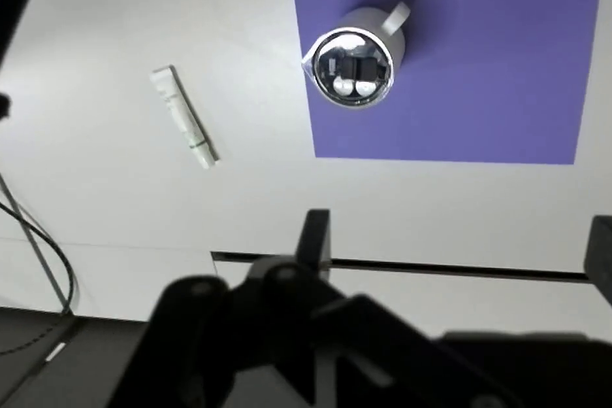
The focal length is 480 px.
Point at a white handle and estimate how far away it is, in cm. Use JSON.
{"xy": [399, 14], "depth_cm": 46.9}
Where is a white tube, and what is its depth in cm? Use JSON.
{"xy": [164, 78], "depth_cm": 62.5}
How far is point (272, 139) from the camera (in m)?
0.656
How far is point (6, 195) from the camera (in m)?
0.790
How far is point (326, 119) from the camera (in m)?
0.627
